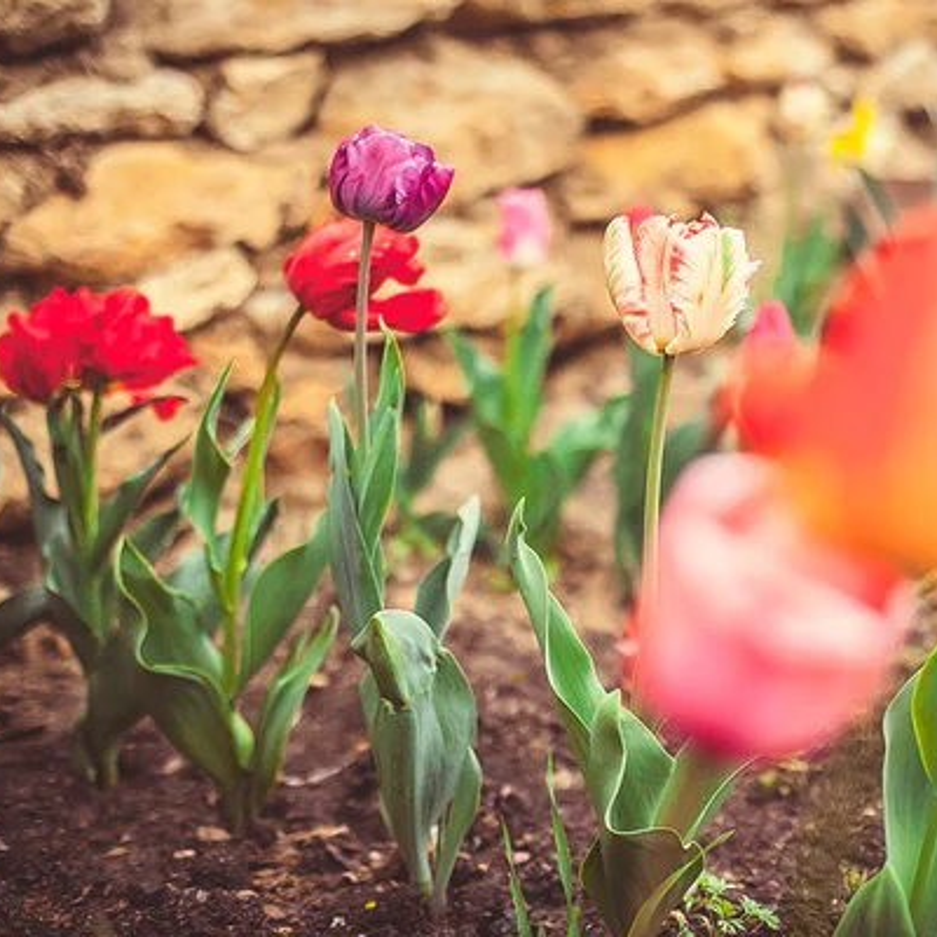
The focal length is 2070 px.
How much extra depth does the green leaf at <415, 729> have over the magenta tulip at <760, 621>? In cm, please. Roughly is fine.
38

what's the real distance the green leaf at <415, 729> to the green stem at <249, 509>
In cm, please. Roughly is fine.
16

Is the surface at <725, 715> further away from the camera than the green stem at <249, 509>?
No

